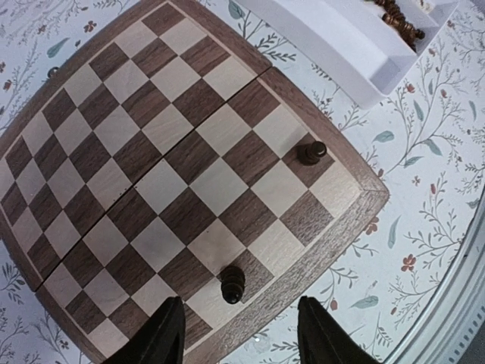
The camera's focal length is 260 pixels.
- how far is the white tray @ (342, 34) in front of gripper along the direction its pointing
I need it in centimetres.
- approximately 20.5 centimetres
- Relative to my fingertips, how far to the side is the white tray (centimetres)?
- right 10.5 centimetres
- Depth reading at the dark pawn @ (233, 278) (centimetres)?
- approximately 15.7 centimetres
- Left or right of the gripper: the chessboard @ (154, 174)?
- left
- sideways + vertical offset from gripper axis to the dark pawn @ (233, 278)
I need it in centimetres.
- left 0.5 centimetres, then down 3.8 centimetres
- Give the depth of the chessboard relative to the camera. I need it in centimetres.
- approximately 17.9 centimetres
